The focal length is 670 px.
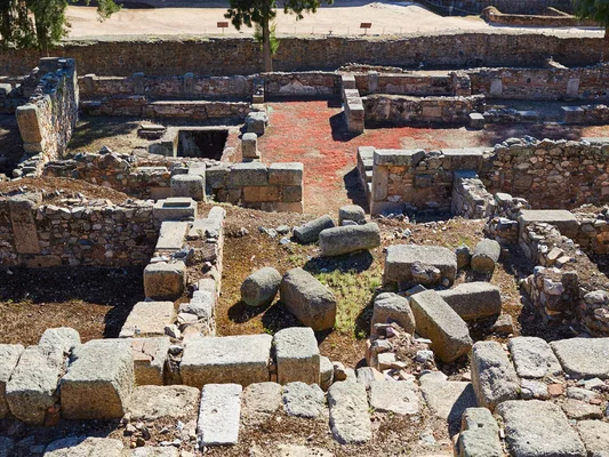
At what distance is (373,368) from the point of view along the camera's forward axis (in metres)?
8.03

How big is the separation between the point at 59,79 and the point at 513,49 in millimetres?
20247

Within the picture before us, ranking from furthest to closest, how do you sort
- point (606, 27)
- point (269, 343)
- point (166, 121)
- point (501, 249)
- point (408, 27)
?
point (408, 27), point (606, 27), point (166, 121), point (501, 249), point (269, 343)

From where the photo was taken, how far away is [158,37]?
31239mm

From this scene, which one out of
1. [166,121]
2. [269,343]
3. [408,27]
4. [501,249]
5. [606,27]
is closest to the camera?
[269,343]

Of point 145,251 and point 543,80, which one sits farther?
point 543,80

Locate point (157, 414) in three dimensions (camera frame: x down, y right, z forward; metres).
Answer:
(1.76, -1.40, 6.41)

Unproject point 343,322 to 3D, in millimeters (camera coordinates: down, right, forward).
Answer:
(1413, 583, 10070)

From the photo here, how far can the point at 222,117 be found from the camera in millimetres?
23581

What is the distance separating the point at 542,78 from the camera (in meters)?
26.0

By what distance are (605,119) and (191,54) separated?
17859 millimetres

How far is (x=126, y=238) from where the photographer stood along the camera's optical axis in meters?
12.1

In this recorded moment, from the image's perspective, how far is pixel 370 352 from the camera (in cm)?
872

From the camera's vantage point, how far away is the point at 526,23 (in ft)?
122

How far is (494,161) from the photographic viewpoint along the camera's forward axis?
15213 millimetres

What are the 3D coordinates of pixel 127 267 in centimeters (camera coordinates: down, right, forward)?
(71, -319, 1216)

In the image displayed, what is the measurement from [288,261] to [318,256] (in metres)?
0.53

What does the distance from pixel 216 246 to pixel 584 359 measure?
20.0ft

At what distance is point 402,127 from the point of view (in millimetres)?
22372

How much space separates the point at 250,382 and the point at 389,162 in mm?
8727

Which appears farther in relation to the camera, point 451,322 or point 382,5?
point 382,5

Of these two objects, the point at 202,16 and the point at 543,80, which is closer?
the point at 543,80

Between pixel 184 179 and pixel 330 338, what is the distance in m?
5.63
